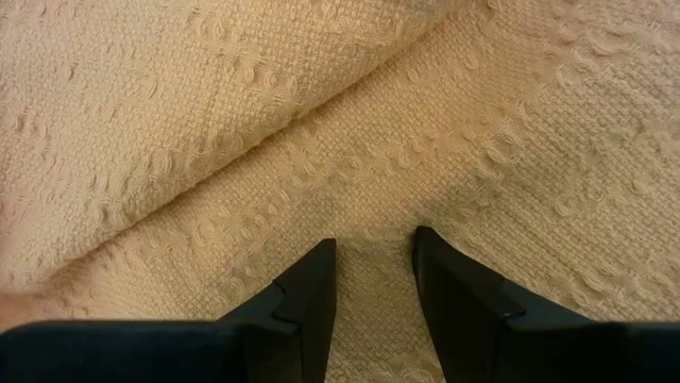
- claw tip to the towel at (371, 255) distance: 0.008m
